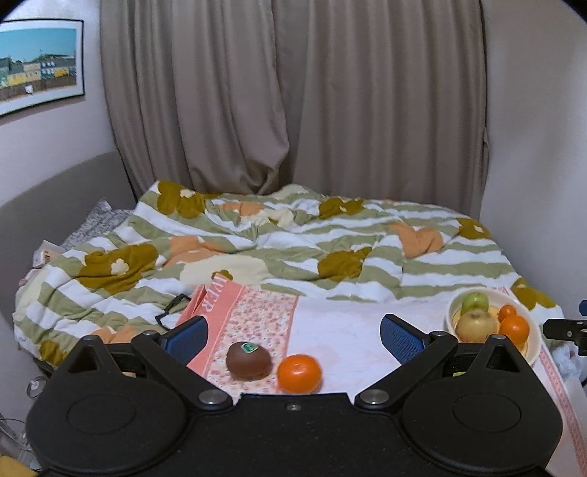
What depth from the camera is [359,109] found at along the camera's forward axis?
1250 millimetres

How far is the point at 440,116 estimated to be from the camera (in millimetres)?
1200

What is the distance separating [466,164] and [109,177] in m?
2.06

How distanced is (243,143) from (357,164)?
62.6 centimetres

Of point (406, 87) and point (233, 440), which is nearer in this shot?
point (233, 440)

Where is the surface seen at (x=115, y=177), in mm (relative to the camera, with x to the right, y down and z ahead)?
(-1068, -467, 1332)

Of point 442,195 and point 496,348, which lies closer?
point 496,348

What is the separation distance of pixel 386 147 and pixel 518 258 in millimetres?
884

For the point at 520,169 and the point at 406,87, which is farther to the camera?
the point at 406,87

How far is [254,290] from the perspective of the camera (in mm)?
556

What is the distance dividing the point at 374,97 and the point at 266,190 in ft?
2.53

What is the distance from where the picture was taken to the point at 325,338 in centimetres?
42.2

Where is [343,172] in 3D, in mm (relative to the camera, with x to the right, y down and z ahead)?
(272, -464, 1470)

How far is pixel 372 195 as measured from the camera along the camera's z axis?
1.52m

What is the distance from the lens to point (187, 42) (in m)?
1.02

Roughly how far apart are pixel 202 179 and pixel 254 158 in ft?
1.10

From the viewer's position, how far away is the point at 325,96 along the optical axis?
4.076 ft

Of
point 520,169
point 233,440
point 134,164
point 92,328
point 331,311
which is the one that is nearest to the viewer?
point 233,440

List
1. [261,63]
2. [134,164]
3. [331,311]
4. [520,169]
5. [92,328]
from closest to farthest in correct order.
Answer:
[331,311], [92,328], [520,169], [261,63], [134,164]

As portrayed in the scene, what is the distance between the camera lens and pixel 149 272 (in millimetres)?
905

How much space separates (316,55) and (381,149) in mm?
607

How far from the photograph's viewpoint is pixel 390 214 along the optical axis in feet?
3.89

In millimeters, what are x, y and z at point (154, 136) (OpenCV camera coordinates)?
(-816, -696, 1344)
